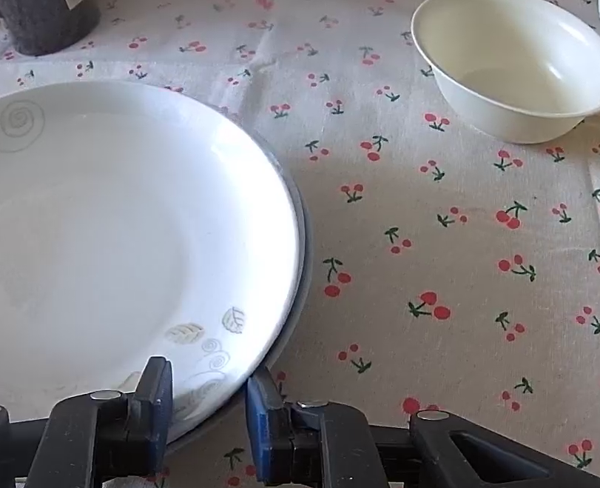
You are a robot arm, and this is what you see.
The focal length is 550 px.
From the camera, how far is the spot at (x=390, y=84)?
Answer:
30.1 centimetres.
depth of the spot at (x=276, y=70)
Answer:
31.1 centimetres, roughly.
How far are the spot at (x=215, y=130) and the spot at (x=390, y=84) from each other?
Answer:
Looks like 14.6 centimetres.
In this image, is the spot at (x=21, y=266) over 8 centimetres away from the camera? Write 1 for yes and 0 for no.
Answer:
1
